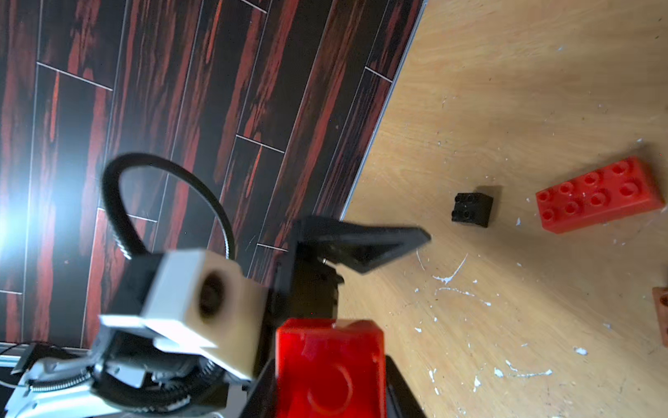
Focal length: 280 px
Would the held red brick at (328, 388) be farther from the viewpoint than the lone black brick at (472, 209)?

No

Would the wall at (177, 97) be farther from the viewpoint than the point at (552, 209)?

Yes

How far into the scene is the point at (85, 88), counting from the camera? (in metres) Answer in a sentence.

From where the picture was taken, the point at (85, 88) is about 0.51 m away.

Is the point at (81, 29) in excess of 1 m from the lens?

No

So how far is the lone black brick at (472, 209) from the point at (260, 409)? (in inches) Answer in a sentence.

Measured in 3D, the distance from the lone black brick at (472, 209) to the point at (260, 409) is 11 in.

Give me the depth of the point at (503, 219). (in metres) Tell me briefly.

The point at (503, 219) sits 0.29 m from the camera.

